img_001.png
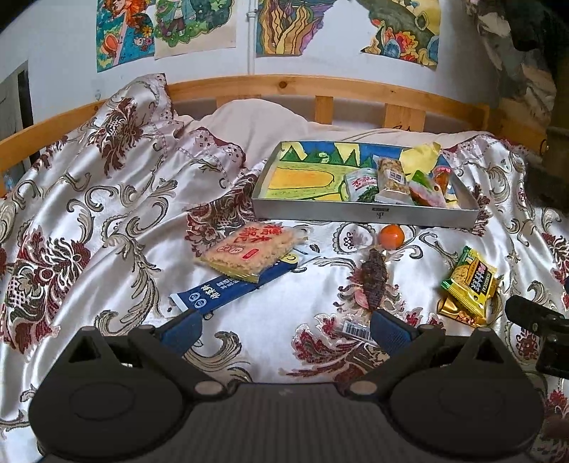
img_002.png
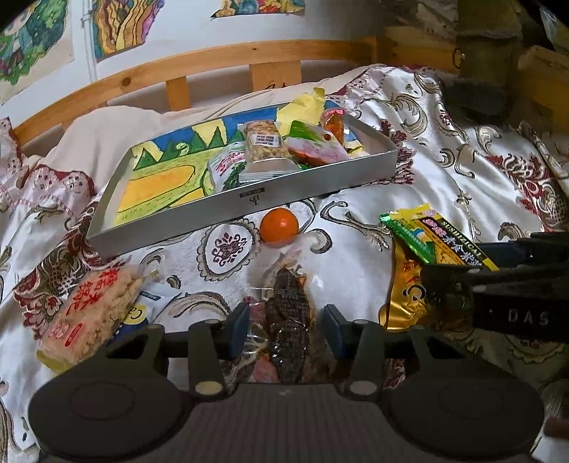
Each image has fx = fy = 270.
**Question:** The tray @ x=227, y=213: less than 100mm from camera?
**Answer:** no

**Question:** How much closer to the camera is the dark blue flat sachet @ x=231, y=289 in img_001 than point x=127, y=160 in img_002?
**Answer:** 113mm

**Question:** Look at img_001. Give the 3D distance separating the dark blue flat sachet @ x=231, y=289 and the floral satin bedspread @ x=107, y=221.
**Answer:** around 235mm

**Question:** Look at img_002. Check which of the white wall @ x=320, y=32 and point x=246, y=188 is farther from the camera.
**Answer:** the white wall @ x=320, y=32

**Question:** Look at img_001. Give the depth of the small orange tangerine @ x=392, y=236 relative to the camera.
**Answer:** around 322mm

